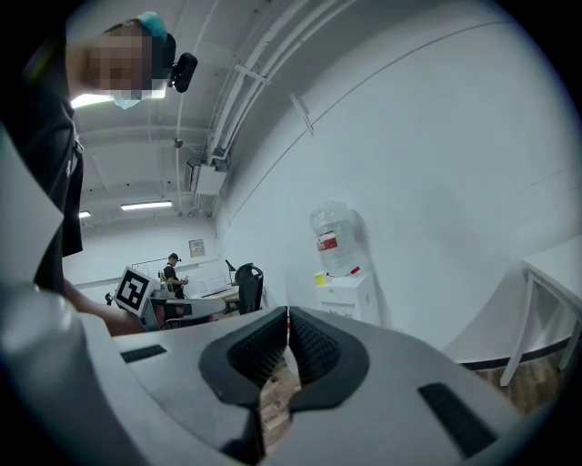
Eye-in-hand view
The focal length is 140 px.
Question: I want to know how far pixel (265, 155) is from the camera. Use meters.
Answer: 1.637 meters, roughly.

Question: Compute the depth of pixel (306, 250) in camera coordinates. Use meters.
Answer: Depth: 1.308 meters.

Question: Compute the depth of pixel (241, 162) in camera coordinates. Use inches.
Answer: Estimated at 88.4 inches.

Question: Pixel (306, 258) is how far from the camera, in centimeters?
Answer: 132.1 centimeters.

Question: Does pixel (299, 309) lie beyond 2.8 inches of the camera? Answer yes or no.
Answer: yes

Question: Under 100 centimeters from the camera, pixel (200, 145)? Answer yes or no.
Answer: no

